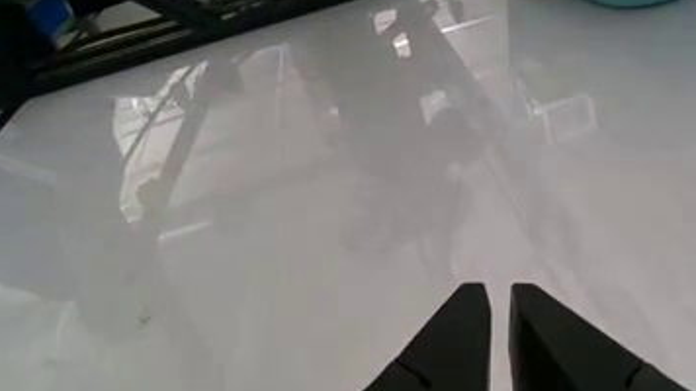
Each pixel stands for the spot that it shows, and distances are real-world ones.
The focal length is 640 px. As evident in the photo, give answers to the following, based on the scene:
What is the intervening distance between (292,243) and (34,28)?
0.590 m

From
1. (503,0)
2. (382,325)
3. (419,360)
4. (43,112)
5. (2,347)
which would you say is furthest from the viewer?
(43,112)

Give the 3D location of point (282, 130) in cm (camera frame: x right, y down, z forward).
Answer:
(-4.7, -4.9, 48.3)

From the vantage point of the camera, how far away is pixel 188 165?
485mm

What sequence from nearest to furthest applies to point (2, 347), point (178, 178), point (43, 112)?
point (2, 347), point (178, 178), point (43, 112)

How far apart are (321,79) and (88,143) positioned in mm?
212

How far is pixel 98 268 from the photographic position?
0.403m

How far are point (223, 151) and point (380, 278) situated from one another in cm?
21.6

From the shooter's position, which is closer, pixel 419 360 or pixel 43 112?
pixel 419 360

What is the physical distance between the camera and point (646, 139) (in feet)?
1.093

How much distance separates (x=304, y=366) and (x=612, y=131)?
0.712 feet

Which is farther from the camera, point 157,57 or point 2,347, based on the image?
point 157,57

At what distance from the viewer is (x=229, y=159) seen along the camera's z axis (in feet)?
1.541

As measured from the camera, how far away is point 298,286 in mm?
330

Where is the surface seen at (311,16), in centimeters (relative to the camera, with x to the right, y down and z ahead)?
(-3.6, -19.3, 69.4)

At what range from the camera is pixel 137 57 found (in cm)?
73.6

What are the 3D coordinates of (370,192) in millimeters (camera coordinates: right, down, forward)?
(15, -2, 376)

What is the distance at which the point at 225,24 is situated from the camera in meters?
0.715

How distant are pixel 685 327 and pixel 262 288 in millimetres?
206

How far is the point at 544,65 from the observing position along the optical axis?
17.32 inches

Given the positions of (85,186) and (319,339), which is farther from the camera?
(85,186)

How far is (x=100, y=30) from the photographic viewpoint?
835 millimetres

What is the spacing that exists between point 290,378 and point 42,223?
0.281m
